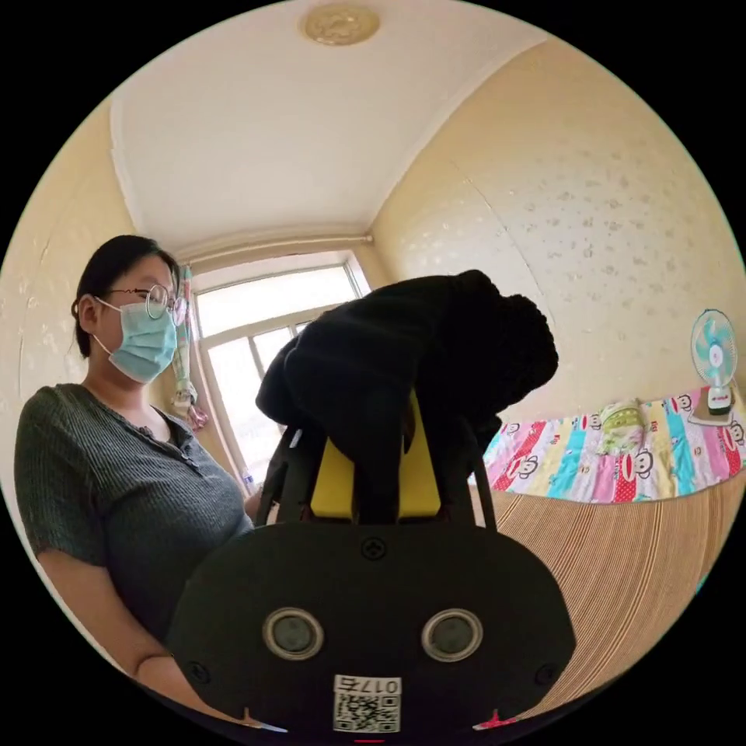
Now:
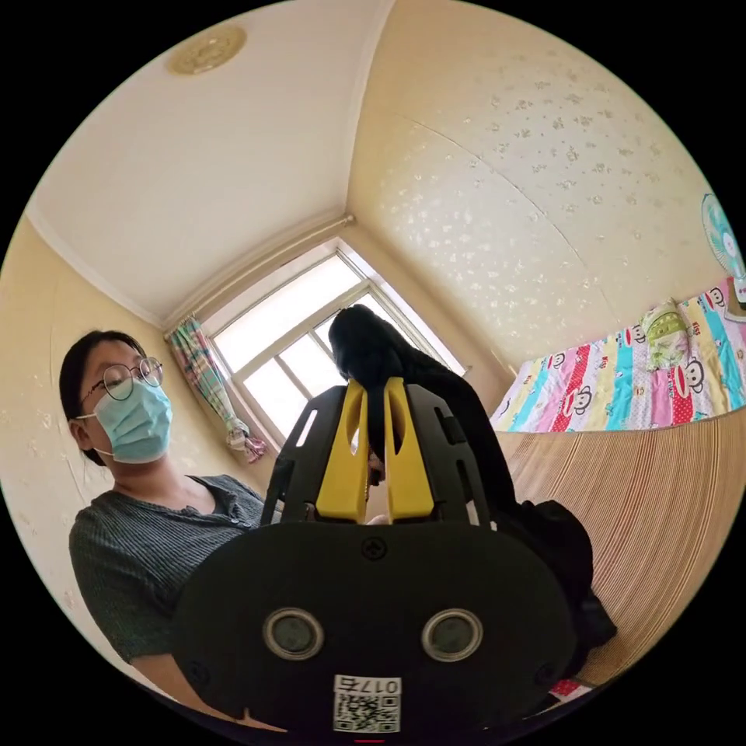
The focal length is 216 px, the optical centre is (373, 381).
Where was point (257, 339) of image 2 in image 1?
[238, 314]
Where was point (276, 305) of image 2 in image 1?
[268, 289]
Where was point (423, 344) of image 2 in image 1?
hidden
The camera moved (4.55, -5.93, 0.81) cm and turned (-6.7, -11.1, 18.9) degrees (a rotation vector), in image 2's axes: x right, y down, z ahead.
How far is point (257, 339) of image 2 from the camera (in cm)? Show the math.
Same point in image 1: (238, 314)
Lens distortion: too large to triangulate
Depth by eye ≈ 247.1 cm
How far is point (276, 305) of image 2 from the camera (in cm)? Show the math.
Same point in image 1: (268, 289)
Lens distortion: too large to triangulate
Depth by eye ≈ 258.8 cm
